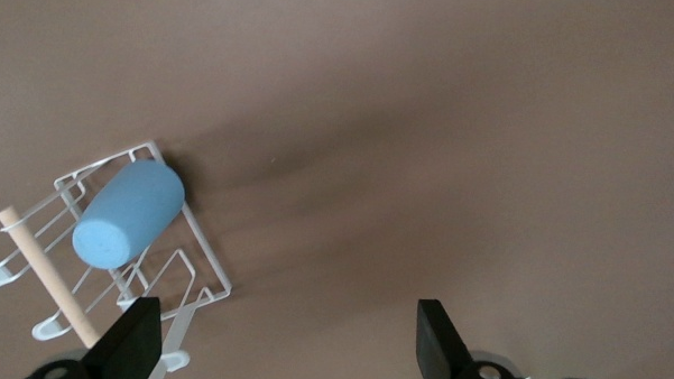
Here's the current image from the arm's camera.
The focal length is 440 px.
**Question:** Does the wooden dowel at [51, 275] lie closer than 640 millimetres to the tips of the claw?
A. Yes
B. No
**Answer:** A

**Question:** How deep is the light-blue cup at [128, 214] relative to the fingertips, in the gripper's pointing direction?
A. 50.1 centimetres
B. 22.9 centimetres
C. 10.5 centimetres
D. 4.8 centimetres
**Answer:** B

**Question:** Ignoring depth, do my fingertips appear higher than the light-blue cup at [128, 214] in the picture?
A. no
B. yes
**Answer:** A

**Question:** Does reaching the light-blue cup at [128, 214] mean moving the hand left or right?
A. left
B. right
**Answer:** A

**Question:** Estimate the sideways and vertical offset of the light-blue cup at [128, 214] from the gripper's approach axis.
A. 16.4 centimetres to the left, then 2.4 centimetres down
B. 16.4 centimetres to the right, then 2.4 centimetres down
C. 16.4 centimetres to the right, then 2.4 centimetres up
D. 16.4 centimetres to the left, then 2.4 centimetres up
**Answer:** A

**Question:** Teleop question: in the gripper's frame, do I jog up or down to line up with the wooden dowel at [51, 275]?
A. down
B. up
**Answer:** A

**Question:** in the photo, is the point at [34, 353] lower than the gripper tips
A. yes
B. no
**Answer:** A

